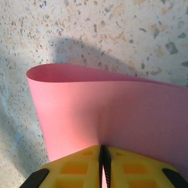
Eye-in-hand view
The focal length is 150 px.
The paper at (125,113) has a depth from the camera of 7 cm.
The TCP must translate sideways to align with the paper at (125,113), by 1 cm right.
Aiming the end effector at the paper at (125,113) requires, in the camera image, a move up.
